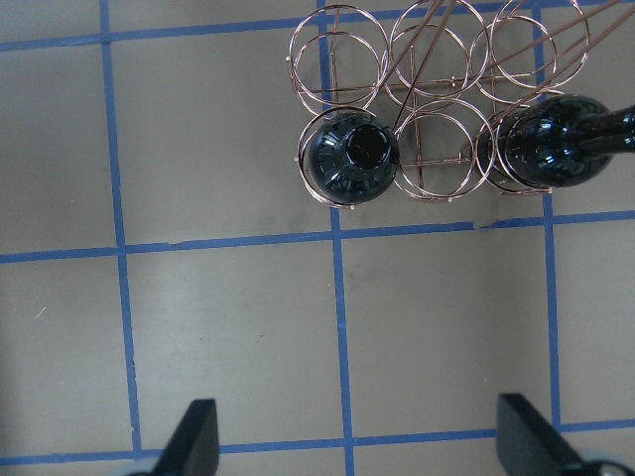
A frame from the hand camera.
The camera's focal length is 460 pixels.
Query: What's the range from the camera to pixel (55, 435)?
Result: About 534 mm.
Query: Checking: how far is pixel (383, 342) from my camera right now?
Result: About 524 mm.
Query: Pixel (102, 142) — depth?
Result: About 518 mm.
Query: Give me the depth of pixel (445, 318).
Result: About 522 mm.
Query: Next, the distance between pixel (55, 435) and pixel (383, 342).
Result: About 399 mm.
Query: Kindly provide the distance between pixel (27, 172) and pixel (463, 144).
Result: About 496 mm.
